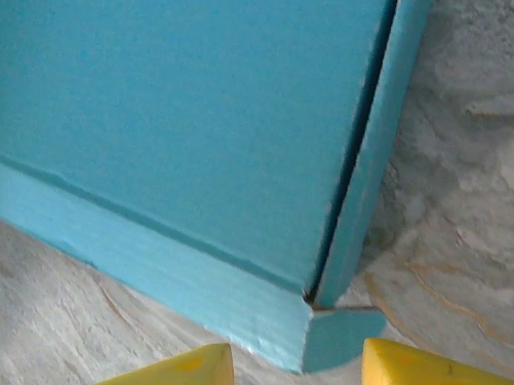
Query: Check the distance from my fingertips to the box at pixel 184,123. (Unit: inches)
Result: Distance is 2.7in.
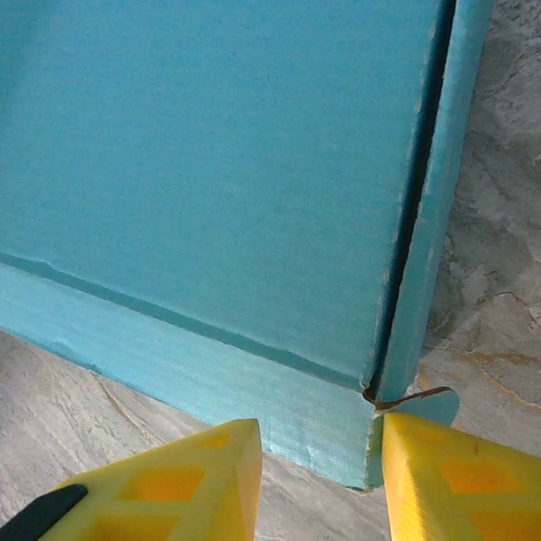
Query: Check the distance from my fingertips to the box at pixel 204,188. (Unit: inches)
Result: Distance is 2.4in.
